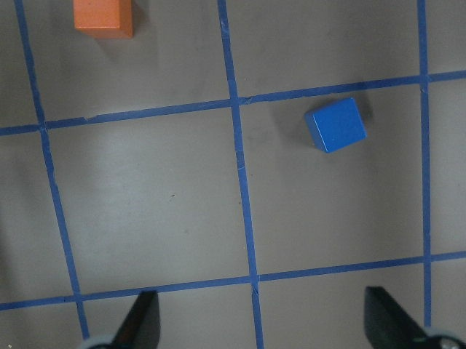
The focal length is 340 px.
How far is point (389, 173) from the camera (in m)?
0.441
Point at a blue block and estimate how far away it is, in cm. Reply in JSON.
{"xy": [336, 125], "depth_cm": 38.0}
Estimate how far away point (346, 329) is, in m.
0.480
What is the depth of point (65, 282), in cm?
46.7
